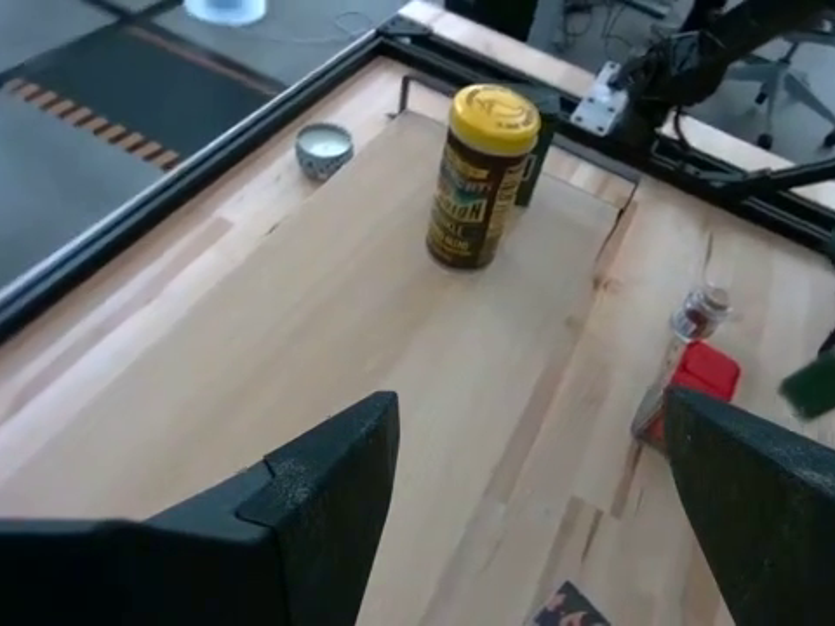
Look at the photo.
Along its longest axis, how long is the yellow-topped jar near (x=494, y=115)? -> 11.2 centimetres.
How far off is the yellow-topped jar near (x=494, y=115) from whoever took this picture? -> 30.1 centimetres.
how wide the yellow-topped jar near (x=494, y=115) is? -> 4.5 centimetres.
